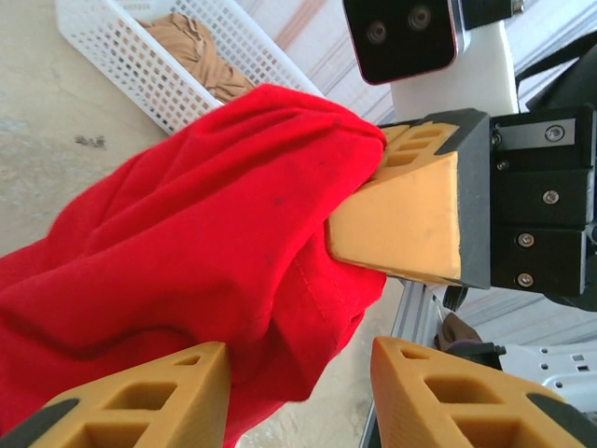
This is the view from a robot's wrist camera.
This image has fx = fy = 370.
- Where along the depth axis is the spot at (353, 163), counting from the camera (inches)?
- 3.8 inches
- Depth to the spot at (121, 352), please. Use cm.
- 10.8 centimetres
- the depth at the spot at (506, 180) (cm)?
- 13.7 centimetres
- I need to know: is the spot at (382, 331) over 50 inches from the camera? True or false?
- False
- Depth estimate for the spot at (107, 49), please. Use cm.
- 39.8 centimetres
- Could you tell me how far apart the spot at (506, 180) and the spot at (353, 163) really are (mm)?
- 77 millimetres
